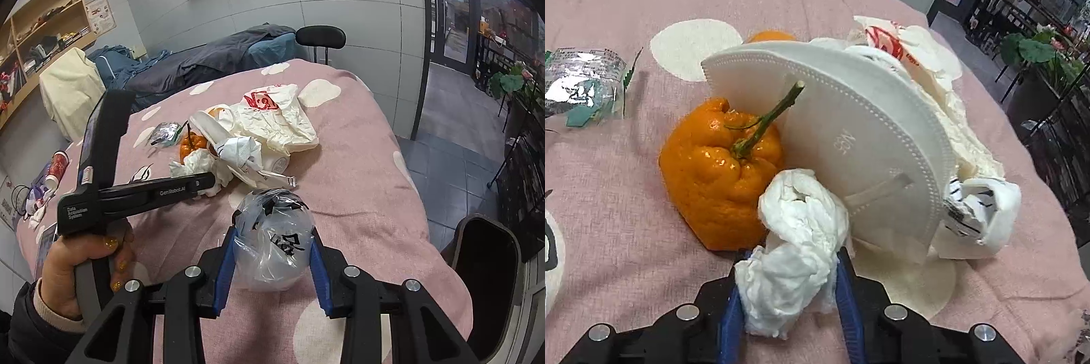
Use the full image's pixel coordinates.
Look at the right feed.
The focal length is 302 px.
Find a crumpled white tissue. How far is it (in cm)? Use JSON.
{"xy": [798, 244], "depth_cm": 9.6}
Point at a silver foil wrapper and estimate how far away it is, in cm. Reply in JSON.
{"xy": [572, 92], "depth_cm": 12.2}
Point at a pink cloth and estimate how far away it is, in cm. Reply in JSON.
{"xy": [597, 195], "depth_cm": 11.8}
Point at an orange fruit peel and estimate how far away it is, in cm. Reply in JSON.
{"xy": [722, 170], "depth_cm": 11.3}
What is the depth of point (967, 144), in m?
0.152
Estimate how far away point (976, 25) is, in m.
3.044
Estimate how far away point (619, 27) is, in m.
0.189
